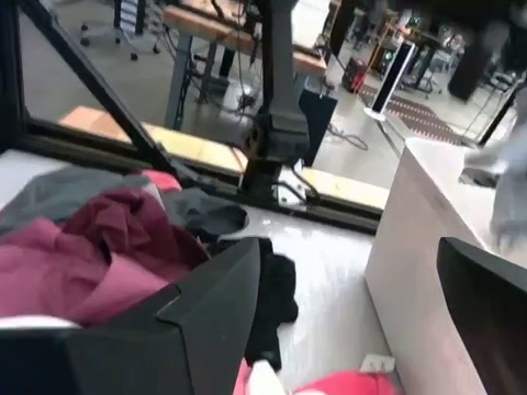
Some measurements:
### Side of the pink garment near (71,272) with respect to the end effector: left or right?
Left

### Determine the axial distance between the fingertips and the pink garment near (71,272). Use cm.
13.8 cm

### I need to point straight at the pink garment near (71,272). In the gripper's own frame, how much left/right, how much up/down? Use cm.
Left 19.7 cm; down 9.5 cm

